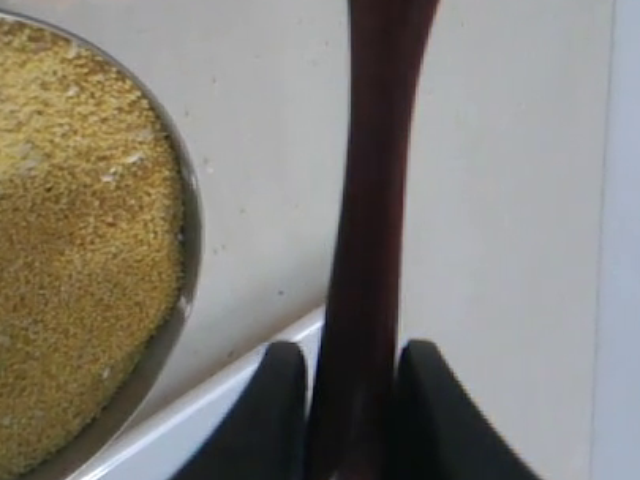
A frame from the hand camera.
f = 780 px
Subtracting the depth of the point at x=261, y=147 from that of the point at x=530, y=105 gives 14.8 cm.
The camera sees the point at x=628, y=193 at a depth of 58.7 cm.
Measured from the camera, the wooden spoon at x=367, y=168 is 10.1 cm away.
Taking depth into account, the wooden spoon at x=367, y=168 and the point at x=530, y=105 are 43.2 cm apart.
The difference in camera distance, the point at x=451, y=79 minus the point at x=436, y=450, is 35.2 cm.
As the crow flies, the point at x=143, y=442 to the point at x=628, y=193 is 40.7 cm.
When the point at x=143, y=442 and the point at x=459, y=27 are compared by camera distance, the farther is the point at x=459, y=27.
